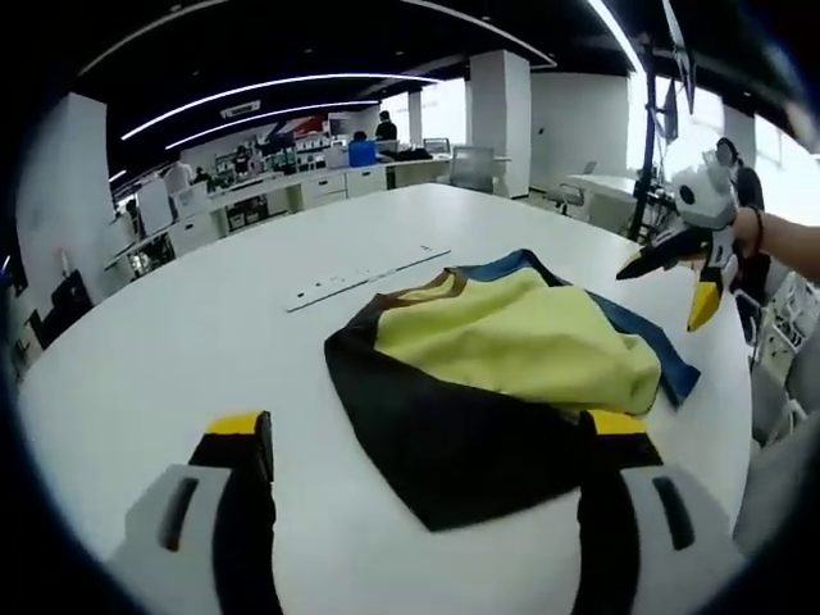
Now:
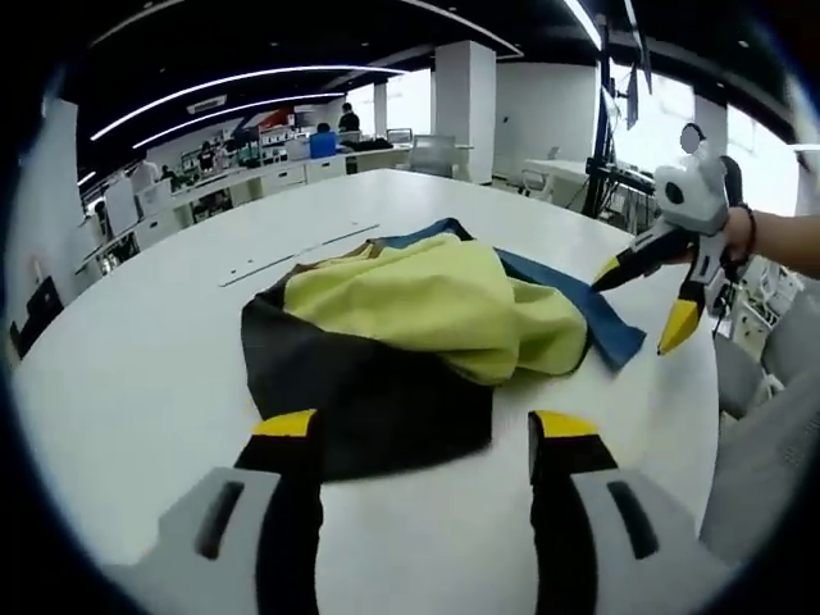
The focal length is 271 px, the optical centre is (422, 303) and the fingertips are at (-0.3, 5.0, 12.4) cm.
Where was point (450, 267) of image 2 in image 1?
[568, 322]
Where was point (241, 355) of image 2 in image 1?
[333, 393]
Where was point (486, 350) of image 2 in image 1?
[595, 402]
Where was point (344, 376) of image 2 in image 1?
[462, 427]
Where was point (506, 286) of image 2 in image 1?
[617, 341]
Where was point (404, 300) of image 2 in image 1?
[526, 353]
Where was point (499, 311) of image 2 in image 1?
[609, 366]
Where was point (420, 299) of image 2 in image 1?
[538, 351]
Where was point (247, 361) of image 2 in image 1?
[346, 403]
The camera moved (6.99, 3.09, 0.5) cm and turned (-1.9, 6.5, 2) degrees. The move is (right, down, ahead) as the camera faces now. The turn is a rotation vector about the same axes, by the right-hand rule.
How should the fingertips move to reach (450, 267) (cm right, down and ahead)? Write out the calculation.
In image 1: (568, 322)
Lens distortion: too large to triangulate
Depth ≈ 19.4 cm
Right of the camera = (x − centre x) × depth / focal length = (450 − 422) × 19.4 / 271 = 2.0 cm
Down from the camera = (y − centre y) × depth / focal length = (267 − 303) × 19.4 / 271 = -2.6 cm
From the fingertips = (right, down, depth) − fingertips = (2.0, -2.6, 19.4) − (-0.3, 5.0, 12.4) = (2.3, -7.6, 7.0) cm
Between the fingers? no
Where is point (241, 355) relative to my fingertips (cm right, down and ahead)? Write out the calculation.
In image 1: (333, 393)
Lens distortion: too large to triangulate
Depth ≈ 21.3 cm
Right of the camera ≈ -17.2 cm
Down from the camera ≈ 5.0 cm
From the fingertips = (right, down, depth) − fingertips = (-17.2, 5.0, 21.3) − (-0.3, 5.0, 12.4) = (-16.9, 0.0, 8.9) cm
Between the fingers? no
